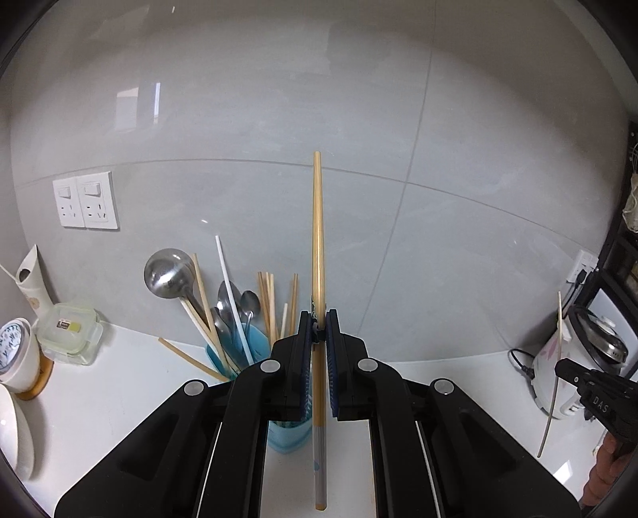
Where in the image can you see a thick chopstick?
[318,247]

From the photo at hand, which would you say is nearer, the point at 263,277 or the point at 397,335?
the point at 263,277

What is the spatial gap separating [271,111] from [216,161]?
8.2 cm

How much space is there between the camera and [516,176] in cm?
24.5

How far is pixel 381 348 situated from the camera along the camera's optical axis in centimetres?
42.2

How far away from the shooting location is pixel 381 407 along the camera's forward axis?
0.056 m

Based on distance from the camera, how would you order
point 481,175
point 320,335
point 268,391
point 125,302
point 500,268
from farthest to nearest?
1. point 125,302
2. point 500,268
3. point 481,175
4. point 320,335
5. point 268,391

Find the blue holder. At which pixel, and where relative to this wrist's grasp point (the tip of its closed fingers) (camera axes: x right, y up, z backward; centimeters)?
[287,430], offset (-3.1, -14.7, -8.9)

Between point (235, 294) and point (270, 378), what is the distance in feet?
0.862

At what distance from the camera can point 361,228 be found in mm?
292

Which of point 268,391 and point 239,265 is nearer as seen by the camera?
point 268,391

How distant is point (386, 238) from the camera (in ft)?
0.984

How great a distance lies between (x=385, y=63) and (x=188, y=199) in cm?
27.5

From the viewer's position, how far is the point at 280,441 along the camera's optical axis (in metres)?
0.258

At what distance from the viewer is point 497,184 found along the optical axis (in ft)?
0.836

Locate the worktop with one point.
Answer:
(99, 382)

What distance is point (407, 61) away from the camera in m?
0.183

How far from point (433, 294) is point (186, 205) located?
37.5cm

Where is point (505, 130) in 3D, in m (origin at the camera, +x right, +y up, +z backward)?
(0.245, 0.171, -0.213)

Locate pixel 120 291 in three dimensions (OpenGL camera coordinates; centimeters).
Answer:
(-36.0, -5.3, -34.3)

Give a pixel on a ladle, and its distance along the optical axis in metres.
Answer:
(170,273), 0.241 metres
